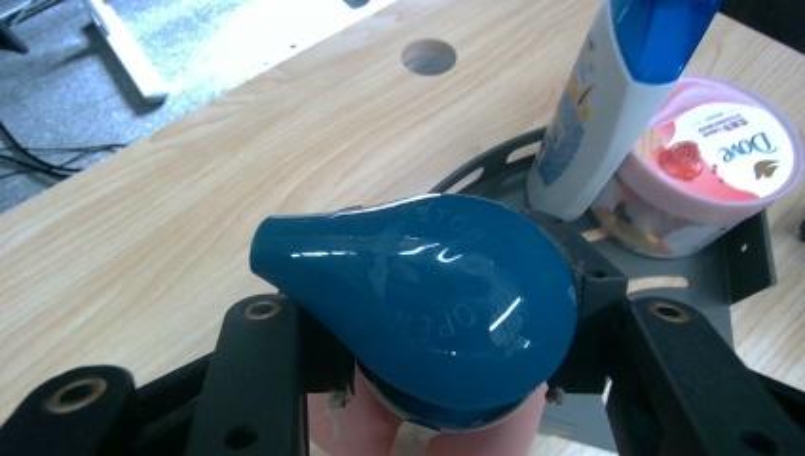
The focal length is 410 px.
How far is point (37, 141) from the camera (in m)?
1.170
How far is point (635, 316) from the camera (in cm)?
7.1
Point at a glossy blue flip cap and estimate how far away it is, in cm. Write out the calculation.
Position in the image: (431, 276)
Edges: (349, 209), (545, 377)
Span in the image = √((545 − 349)² + (377 − 209)²) = 258 px
True span ≈ 4.6 cm
Distance from the camera = focal length × true span / span in the image = 410 × 4.6 / 258 = 7.3 cm
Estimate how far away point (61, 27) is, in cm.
141.9
